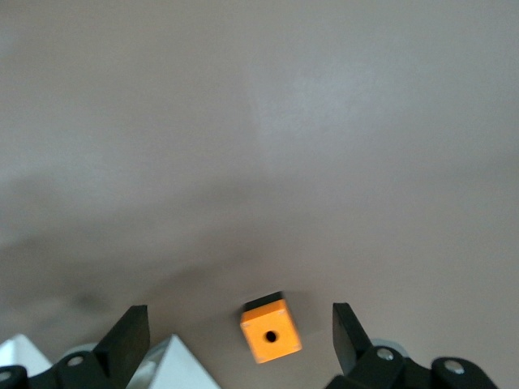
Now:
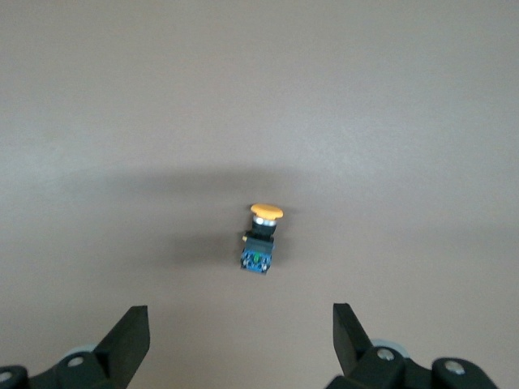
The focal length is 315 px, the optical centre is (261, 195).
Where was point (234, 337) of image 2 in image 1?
[321, 200]
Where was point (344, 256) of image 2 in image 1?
[393, 112]
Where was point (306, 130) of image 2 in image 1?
[344, 17]
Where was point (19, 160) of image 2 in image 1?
[120, 100]
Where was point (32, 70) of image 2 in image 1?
[115, 22]
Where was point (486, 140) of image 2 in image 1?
out of view
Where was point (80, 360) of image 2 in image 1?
on the gripper
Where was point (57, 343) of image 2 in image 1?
[181, 242]
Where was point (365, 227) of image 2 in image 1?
[405, 85]
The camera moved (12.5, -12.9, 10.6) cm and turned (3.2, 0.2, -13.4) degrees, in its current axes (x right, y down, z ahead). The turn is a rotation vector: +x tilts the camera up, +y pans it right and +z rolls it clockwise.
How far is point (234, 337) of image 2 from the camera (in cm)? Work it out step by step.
Same point in image 1: (321, 200)
Lens distortion: small
With the camera's turn undone = (321, 200) rotated by (-3.2, -0.2, 13.4) degrees = (315, 231)
Disparity in y = 231 - 337 = -106 px
Pixels from centre = 231 - 195 = 36 px
Depth = (focal length × move down - pixels from centre × move ahead) / disparity = (315 × (-12.9) - 36 × 10.6) / (-106) = (-4063.5 - 381.6) / (-106) = -4445.1 / (-106) = 41.9 cm
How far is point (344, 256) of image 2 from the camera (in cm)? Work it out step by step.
Same point in image 1: (393, 112)
Lens distortion: small
With the camera's turn undone = (393, 112) rotated by (-3.2, -0.2, 13.4) degrees = (404, 163)
Disparity in y = 163 - 256 = -93 px
Pixels from centre = 163 - 195 = -32 px
Depth = (focal length × move down - pixels from centre × move ahead) / disparity = (315 × (-12.9) - (-32) × 10.6) / (-93) = (-4063.5 - (-339.2)) / (-93) = -3724.3 / (-93) = 40.0 cm
